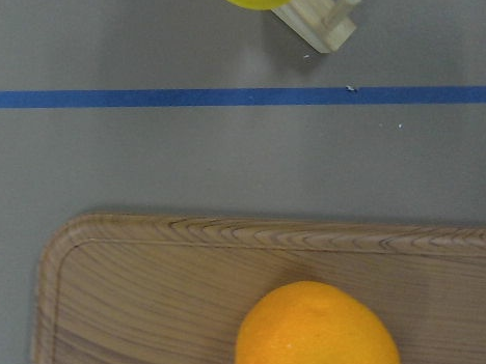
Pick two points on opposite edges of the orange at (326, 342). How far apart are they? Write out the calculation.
Actual span ≈ 7.2 cm
Edge pixels: (237, 342), (394, 342)
Span in pixels = 394 - 237 = 157 px
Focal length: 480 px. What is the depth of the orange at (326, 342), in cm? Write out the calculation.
Distance from the camera = focal length · actual span / span in pixels = 480 · 7.2 / 157 = 22.0 cm
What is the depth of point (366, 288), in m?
0.264
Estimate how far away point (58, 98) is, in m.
0.282
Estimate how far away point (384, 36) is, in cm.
28.2
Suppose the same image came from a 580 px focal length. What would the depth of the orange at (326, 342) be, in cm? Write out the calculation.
Distance from the camera = focal length · actual span / span in pixels = 580 · 7.2 / 157 = 26.6 cm
